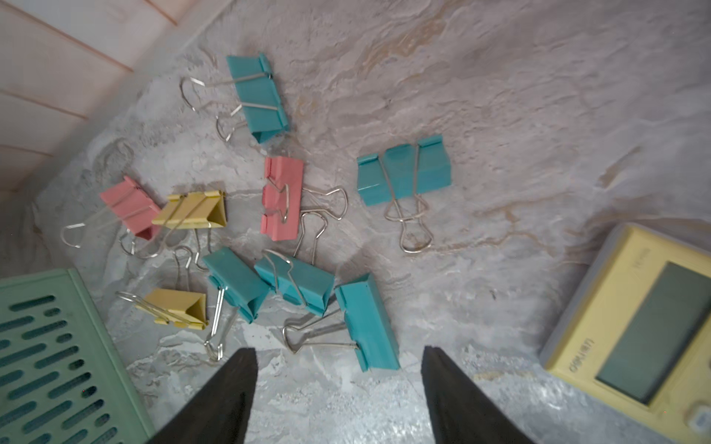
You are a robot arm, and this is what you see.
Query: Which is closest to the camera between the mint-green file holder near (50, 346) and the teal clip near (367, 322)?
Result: the teal clip
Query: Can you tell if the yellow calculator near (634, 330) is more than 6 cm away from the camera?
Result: yep
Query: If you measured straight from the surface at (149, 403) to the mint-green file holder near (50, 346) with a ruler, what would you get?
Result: approx. 8.9 cm
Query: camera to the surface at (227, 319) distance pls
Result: approx. 19.8 cm
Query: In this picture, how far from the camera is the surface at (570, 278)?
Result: approx. 13.4 cm
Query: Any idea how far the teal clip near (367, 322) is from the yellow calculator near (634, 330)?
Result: approx. 12.7 cm
